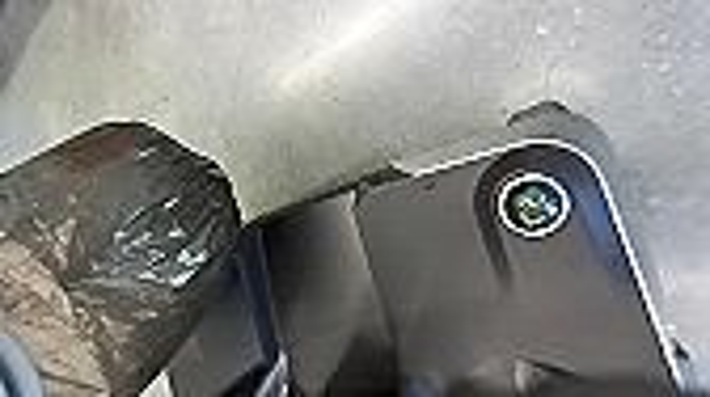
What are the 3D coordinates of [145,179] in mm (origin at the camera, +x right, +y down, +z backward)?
(-224, -21, -411)

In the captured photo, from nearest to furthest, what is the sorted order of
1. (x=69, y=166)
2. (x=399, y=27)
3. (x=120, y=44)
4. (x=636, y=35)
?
(x=69, y=166) < (x=636, y=35) < (x=399, y=27) < (x=120, y=44)

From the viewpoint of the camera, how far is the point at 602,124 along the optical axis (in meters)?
0.52

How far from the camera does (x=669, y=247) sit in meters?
0.51

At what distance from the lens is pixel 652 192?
511 mm

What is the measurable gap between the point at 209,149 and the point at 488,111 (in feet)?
2.00

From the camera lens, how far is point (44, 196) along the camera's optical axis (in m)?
0.37

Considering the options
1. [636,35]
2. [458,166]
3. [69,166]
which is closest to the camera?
[458,166]

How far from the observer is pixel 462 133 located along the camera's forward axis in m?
0.61

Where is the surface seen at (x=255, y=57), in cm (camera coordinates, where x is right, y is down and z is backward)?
(-19.7, -28.5, -76.7)

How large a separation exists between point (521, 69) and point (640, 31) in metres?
0.14

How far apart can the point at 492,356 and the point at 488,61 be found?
0.43 meters

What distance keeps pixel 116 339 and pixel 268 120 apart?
1.662 ft

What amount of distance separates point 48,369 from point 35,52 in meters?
1.14

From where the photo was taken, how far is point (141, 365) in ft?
1.29

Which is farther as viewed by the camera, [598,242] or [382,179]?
[382,179]

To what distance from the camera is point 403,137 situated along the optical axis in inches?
25.83

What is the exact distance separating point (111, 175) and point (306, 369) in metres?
0.33

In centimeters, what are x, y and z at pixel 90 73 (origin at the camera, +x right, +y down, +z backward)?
(-70.1, -33.3, -101.5)

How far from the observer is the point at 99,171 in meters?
0.40

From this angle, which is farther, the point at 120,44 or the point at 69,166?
the point at 120,44

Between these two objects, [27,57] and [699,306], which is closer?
[699,306]

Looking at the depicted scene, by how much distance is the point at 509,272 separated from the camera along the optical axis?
13.36 inches
